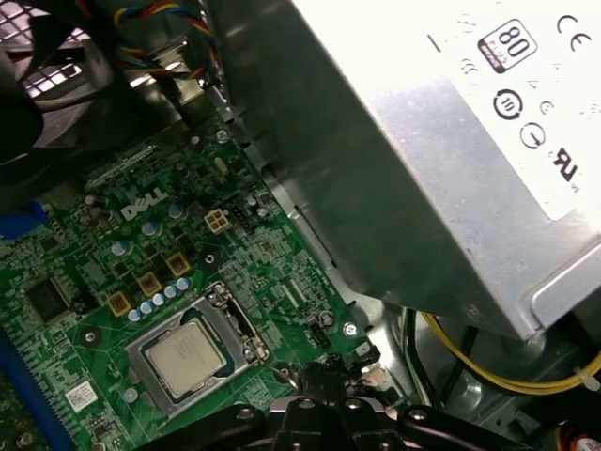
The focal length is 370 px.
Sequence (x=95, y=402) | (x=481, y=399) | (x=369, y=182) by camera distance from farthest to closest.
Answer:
(x=481, y=399) > (x=95, y=402) > (x=369, y=182)

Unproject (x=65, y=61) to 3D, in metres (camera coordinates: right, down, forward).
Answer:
(-0.088, -0.063, 0.138)

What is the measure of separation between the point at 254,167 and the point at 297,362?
0.112 m

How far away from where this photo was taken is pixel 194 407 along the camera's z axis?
0.196 meters

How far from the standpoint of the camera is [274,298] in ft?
0.681

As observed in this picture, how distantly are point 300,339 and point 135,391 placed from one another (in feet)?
0.296

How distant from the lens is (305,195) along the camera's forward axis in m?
0.184

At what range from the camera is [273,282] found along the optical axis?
20.9 cm

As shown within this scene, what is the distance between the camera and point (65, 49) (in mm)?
134

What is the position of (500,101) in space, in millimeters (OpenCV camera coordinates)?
(42, -27, 76)

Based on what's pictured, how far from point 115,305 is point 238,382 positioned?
0.077 metres

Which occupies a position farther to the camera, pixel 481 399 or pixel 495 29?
pixel 481 399

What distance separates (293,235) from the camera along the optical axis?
21.3 cm

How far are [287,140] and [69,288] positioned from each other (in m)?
0.146

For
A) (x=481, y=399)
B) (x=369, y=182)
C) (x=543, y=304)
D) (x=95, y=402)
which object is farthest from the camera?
(x=481, y=399)

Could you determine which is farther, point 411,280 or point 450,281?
point 411,280

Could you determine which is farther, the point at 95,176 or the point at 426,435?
the point at 95,176

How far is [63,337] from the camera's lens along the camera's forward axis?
196 millimetres

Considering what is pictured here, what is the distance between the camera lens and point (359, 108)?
3.01 inches

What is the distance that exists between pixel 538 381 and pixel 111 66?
27.0 centimetres

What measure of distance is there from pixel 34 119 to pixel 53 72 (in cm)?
4.7

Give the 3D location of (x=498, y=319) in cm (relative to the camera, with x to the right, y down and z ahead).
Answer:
(4.1, 1.8, 7.6)

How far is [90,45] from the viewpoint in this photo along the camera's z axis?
133mm
